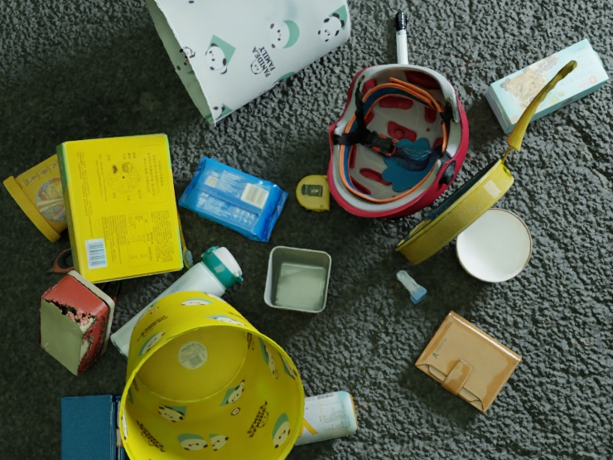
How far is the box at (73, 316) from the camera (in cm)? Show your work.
Edges: (42, 295), (106, 348)
True size across the view ≈ 12.3 cm
Size in the image = sqrt((106 - 42)^2 + (348 - 295)^2) = 83 px
Focal length ≈ 760 px
Depth = focal length * true size / size in the image = 760 * 12.3 / 83 = 112.6 cm
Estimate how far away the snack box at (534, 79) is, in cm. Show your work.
Edges: (492, 111), (600, 59)
True size across the view ≈ 19.0 cm
Size in the image = sqrt((600 - 492)^2 + (111 - 59)^2) = 120 px
Depth = focal length * true size / size in the image = 760 * 19.0 / 120 = 120.3 cm
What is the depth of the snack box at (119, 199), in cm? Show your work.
Edges: (109, 138), (130, 278)
True size across the view ≈ 21.4 cm
Size in the image = sqrt((130 - 109)^2 + (278 - 138)^2) = 142 px
Depth = focal length * true size / size in the image = 760 * 21.4 / 142 = 114.5 cm
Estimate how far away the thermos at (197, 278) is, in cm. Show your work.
Edges: (118, 349), (234, 257)
True size across the view ≈ 23.0 cm
Size in the image = sqrt((234 - 118)^2 + (349 - 257)^2) = 148 px
Depth = focal length * true size / size in the image = 760 * 23.0 / 148 = 118.1 cm
